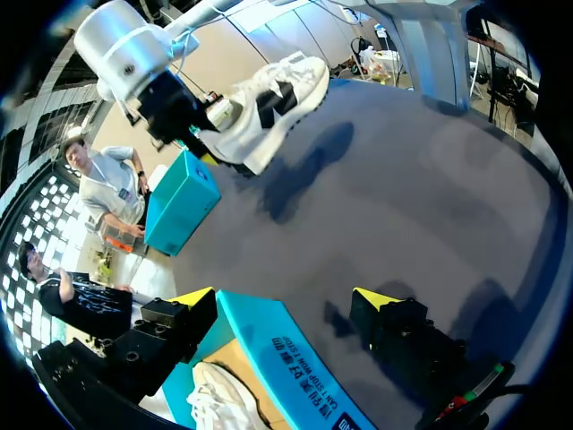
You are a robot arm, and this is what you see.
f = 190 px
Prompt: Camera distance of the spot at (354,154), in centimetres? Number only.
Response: 38.8

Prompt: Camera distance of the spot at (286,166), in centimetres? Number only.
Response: 49.4

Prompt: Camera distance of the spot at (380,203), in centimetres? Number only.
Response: 31.0

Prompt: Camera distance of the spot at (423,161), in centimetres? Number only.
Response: 28.7

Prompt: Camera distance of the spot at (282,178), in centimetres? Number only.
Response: 47.9

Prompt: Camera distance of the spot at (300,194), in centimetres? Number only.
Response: 42.2

